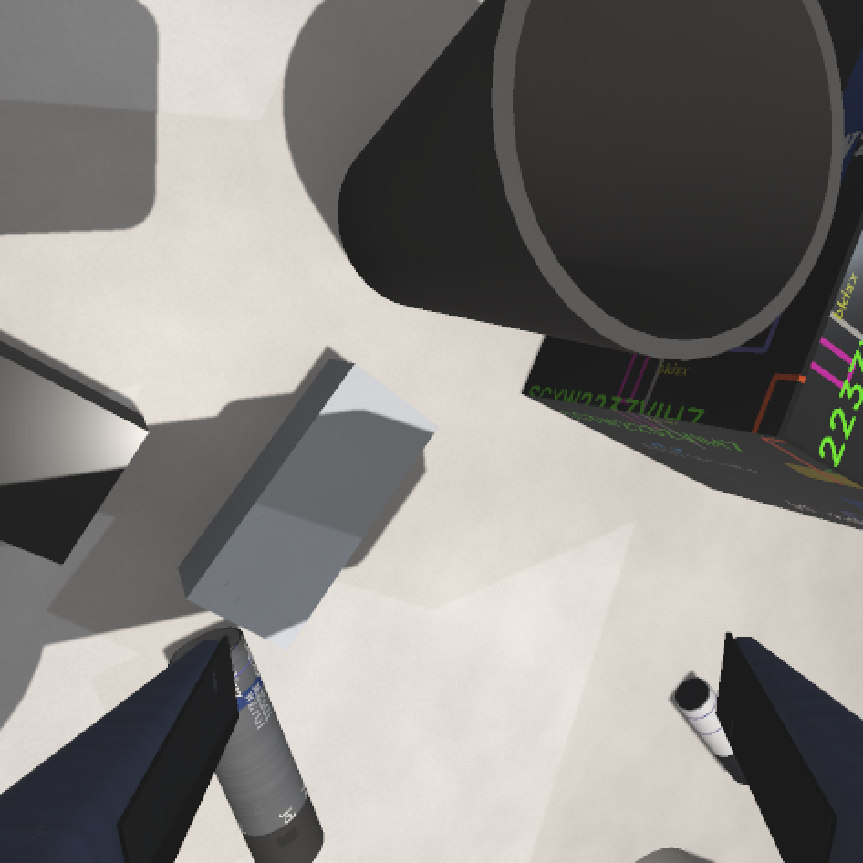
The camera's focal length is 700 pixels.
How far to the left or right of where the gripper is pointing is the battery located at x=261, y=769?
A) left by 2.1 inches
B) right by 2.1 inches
A
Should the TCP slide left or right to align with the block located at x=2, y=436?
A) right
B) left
B
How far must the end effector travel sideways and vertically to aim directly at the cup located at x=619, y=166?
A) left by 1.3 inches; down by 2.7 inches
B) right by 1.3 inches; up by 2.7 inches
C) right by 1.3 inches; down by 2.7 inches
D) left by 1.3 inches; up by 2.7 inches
B
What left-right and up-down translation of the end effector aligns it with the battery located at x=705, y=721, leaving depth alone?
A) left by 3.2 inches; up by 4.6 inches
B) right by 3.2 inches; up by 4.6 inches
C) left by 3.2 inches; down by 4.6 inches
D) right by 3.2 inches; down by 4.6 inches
D
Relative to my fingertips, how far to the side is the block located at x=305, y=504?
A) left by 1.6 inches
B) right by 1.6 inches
A
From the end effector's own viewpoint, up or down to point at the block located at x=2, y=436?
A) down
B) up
B
